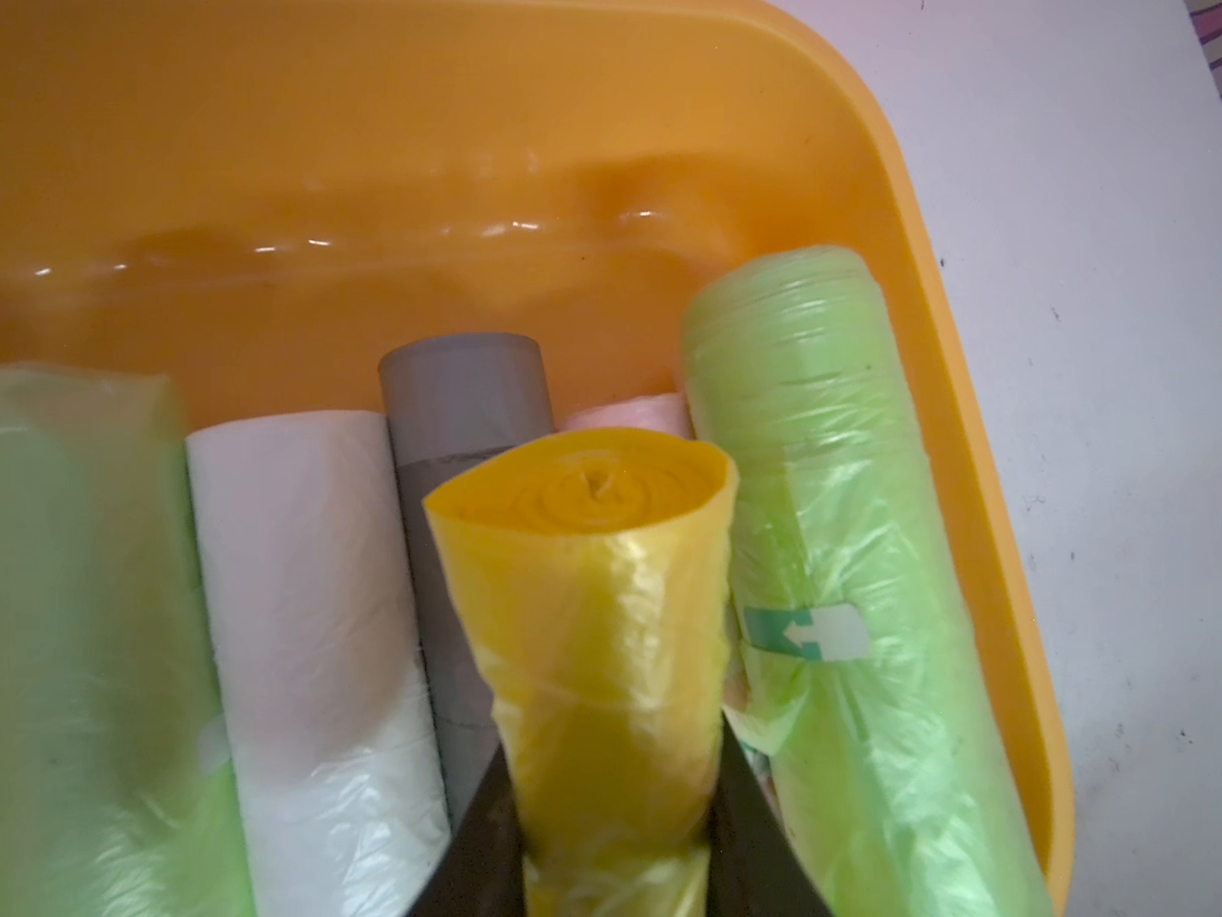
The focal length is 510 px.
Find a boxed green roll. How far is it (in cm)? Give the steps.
Pixel: (869, 720)
Opposite edges: (743, 632), (955, 573)
Size in pixels = sqrt((955 - 743)^2 + (632 - 573)^2) = 220 px
True size ≈ 4.5 cm
Depth = focal length * true size / size in pixels = 510 * 4.5 / 220 = 10.4 cm
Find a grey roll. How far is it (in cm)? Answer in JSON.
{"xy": [467, 403], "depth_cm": 12.7}
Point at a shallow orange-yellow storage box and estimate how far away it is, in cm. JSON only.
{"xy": [217, 192], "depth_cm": 13.6}
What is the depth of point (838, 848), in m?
0.108
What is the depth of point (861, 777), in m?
0.103
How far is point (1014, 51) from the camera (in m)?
0.273
